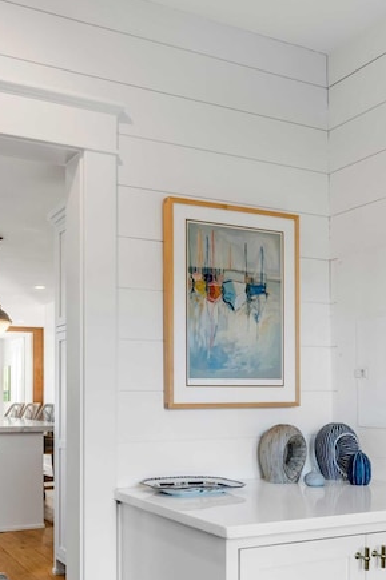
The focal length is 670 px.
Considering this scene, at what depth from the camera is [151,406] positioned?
7.34 ft

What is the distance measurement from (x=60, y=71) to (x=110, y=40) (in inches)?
8.9

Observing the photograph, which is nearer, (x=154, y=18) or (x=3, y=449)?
(x=154, y=18)

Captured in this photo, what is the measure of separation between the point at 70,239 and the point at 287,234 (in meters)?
0.84

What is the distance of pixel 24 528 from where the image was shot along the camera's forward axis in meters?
5.40

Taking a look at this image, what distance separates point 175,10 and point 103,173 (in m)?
0.67

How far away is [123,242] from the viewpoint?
7.46 feet

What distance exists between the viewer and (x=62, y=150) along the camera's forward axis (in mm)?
2221

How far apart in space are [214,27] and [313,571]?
1892mm

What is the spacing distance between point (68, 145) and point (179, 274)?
21.9 inches

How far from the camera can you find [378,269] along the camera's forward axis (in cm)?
255

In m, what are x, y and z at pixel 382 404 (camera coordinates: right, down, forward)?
(0.67, 0.42, 2.47)

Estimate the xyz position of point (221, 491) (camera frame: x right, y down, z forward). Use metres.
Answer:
(0.09, 0.63, 2.07)

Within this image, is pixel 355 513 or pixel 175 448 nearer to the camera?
pixel 355 513

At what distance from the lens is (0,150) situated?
2.20m

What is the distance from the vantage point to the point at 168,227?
2351mm

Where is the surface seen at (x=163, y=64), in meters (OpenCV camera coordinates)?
(-0.11, -0.76, 2.46)

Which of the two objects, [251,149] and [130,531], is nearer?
[130,531]

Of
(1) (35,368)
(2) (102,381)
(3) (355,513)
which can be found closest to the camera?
(3) (355,513)

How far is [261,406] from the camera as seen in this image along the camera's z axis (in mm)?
2482

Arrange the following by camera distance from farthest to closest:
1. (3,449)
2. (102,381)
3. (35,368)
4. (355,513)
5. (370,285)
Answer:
(35,368), (3,449), (370,285), (102,381), (355,513)

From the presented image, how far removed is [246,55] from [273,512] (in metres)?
1.69

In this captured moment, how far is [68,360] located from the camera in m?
2.25
